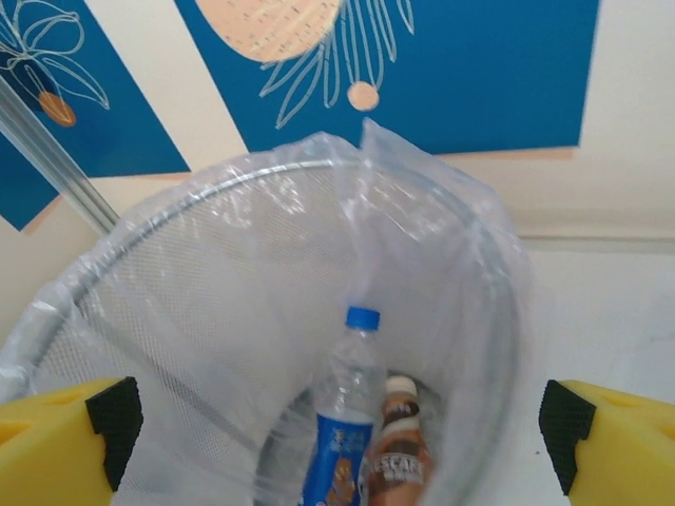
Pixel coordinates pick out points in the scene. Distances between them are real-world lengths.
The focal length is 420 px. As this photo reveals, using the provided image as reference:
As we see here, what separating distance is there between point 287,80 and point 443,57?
182mm

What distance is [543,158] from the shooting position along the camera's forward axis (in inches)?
18.47

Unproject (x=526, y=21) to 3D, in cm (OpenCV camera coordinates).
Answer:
(17.4, -21.1, 37.3)

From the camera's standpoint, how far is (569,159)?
461 mm

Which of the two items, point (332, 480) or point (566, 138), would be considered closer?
point (332, 480)

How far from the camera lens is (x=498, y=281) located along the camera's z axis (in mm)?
180

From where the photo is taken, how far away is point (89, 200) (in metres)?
0.783

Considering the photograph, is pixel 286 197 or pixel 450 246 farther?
pixel 286 197

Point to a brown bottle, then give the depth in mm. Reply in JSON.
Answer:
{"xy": [399, 452], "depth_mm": 351}

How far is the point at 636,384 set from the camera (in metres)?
0.388

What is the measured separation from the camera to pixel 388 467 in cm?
34.3

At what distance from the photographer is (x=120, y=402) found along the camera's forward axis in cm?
8.8

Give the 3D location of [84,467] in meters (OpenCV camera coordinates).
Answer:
(-0.047, 0.040, 0.076)

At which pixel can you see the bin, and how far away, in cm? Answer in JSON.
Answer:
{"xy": [180, 307], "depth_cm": 30.8}

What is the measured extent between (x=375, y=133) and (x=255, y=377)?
0.785 feet

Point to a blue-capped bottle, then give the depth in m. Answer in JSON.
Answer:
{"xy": [353, 406], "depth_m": 0.339}

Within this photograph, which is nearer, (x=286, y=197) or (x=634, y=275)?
(x=286, y=197)

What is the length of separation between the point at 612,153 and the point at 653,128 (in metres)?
0.041

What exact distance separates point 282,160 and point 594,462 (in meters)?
0.257

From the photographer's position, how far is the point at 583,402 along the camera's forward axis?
7.9 cm
